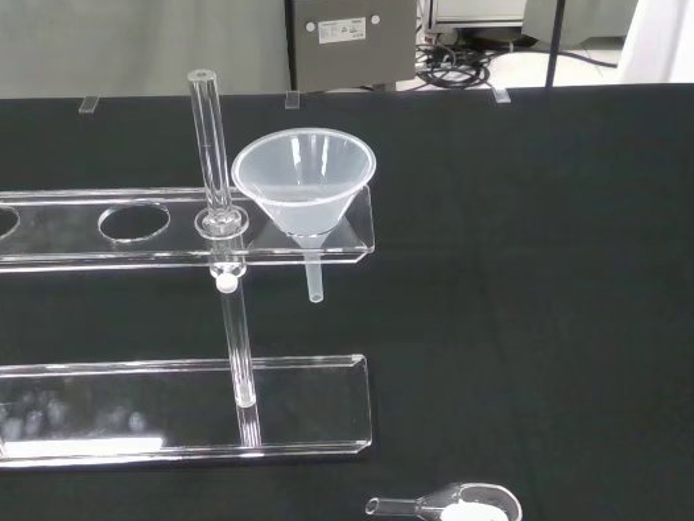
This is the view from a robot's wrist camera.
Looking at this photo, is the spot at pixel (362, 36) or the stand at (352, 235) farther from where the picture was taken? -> spot at pixel (362, 36)
